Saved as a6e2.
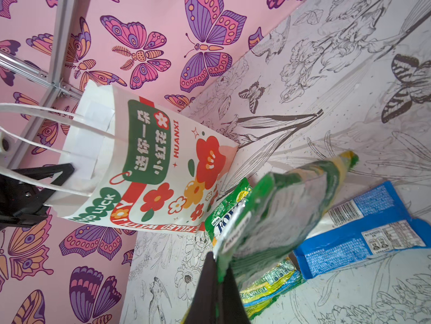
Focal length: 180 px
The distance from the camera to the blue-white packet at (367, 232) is 19.9 centimetres.
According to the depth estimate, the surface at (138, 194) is 21.4 centimetres from the camera.
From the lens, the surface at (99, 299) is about 59.5 centimetres away.
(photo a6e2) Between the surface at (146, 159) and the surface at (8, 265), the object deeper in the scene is the surface at (8, 265).
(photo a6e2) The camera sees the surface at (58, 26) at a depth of 47.1 centimetres.
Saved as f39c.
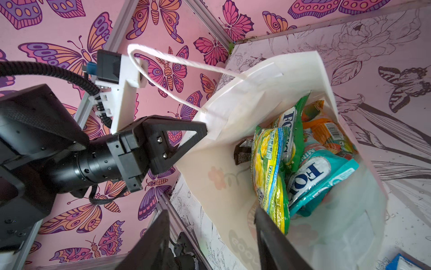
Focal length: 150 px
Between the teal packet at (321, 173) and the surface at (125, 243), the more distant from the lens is the surface at (125, 243).
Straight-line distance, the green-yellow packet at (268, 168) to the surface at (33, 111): 26.7 centimetres.
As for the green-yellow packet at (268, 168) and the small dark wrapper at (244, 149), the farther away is the small dark wrapper.
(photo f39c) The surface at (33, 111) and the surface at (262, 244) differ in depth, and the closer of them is the surface at (262, 244).
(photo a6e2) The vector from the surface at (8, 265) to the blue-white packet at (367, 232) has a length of 78.8 centimetres.
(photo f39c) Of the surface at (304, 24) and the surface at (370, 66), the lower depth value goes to the surface at (370, 66).
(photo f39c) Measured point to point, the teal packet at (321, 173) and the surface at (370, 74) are 28.8 centimetres apart.
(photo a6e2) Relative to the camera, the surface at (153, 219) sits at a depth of 26.4 centimetres.
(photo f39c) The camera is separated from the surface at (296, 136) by 22.8 centimetres.
